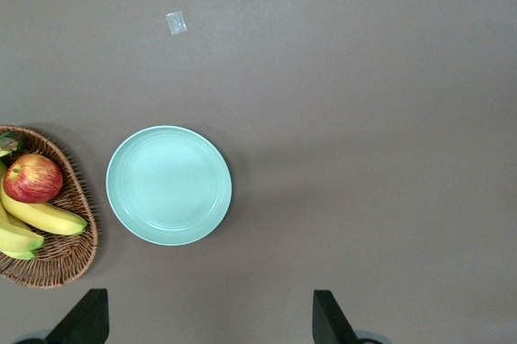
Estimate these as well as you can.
Which is physically smaller: the red-yellow apple, or the plate at <168, 178>?
A. the plate
B. the red-yellow apple
-> B
Compared to the brown wicker basket at <64, 256>, which way vertically is the red-yellow apple in the image, down or up?
A. down
B. up
-> B
On the screen, to get to the brown wicker basket at <64, 256>, which vertical direction does the plate at <168, 178> need to take?
A. down
B. up
-> A
If the robot picked up the plate at <168, 178>, which horizontal direction would it need to carry it to reach the red-yellow apple?
A. left
B. right
-> A
